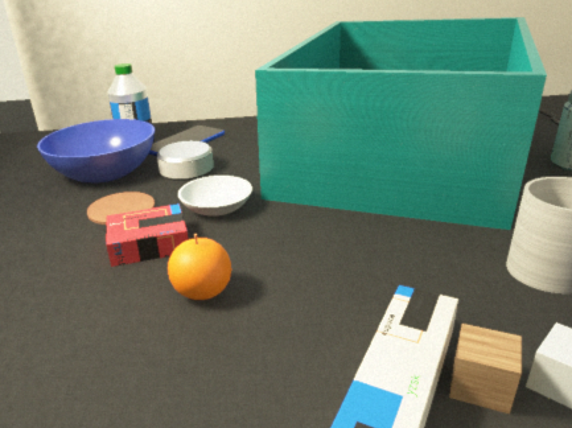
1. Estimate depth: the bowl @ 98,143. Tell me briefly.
The distance from the camera to the bowl @ 98,143 is 823 mm.
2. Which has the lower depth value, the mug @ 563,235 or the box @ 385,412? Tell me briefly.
Weighing the mug @ 563,235 against the box @ 385,412 for camera distance, the nearer is the box.
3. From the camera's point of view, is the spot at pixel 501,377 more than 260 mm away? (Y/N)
Y
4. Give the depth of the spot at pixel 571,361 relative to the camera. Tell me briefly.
The spot at pixel 571,361 lies at roughly 358 mm from the camera.
